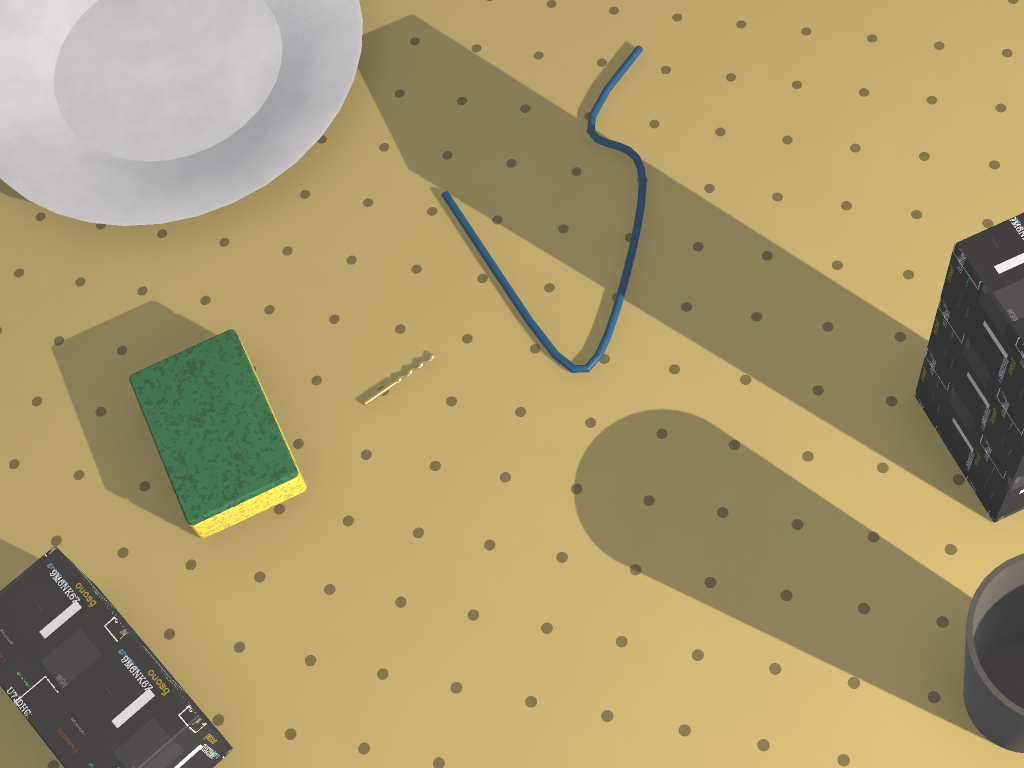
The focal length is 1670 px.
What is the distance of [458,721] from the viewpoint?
2.959 feet

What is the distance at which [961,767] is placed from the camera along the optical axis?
864 mm

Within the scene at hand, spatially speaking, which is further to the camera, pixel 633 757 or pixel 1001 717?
pixel 633 757

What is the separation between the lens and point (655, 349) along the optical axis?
98.6 centimetres

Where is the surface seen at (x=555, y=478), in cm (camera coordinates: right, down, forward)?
(2.5, 5.4, 95.7)

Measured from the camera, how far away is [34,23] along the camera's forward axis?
3.700ft

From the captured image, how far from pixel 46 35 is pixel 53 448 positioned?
30.4 centimetres

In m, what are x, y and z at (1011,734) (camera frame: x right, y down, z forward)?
(0.245, 0.172, 0.821)

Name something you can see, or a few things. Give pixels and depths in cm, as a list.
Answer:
- sponge (216, 434): 96.0 cm

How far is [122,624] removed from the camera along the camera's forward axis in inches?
34.67

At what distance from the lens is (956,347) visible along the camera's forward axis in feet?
2.812

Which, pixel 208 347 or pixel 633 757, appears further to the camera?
pixel 208 347

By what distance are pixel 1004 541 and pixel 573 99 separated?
15.17 inches

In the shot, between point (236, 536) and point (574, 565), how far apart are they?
196 millimetres

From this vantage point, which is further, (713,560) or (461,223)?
(461,223)

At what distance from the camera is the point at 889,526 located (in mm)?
924

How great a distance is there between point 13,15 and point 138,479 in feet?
1.170

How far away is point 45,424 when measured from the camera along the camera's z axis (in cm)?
100.7
